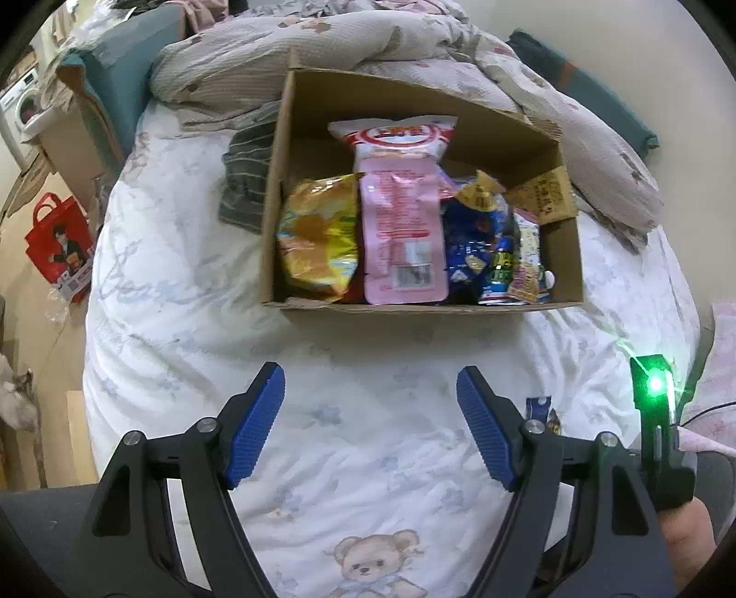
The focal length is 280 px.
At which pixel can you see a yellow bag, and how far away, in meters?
[318, 239], 0.183 meters

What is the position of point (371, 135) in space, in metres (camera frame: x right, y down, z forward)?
(0.001, -0.130, 0.205)

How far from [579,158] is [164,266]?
0.64 metres

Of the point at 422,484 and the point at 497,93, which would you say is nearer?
the point at 422,484

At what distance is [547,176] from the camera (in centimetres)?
24.6

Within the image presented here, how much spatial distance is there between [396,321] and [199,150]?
1.171ft

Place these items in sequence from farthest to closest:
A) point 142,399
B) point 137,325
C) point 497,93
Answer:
1. point 497,93
2. point 137,325
3. point 142,399

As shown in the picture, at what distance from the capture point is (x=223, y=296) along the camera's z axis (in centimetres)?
23.8

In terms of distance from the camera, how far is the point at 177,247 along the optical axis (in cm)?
24.7

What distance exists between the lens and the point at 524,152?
26.3cm

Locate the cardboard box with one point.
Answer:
(283,193)

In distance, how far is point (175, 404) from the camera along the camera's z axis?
18.6cm

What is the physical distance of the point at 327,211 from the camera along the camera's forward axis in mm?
169

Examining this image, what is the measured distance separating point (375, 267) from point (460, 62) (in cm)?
65.9

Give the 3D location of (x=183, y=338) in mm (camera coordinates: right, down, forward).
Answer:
(-160, 37, 204)

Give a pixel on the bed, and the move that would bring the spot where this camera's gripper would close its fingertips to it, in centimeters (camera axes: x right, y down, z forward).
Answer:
(184, 299), offset (-17.5, -3.1, 9.6)

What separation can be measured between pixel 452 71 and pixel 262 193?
469 mm

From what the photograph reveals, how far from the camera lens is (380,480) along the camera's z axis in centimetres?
19.8

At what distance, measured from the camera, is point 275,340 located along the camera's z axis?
229 mm

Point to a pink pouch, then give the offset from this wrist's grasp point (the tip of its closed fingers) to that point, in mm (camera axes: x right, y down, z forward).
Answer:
(403, 239), offset (24, -75, 71)
